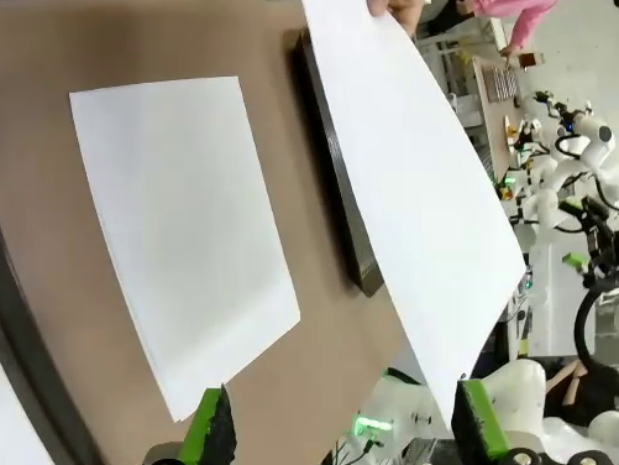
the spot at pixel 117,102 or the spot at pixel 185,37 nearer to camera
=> The spot at pixel 117,102.
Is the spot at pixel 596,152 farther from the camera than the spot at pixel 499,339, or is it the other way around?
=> The spot at pixel 499,339.
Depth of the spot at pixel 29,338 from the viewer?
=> 24.8cm.
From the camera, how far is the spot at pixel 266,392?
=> 47.3cm.
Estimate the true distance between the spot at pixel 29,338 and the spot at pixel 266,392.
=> 28.7cm.
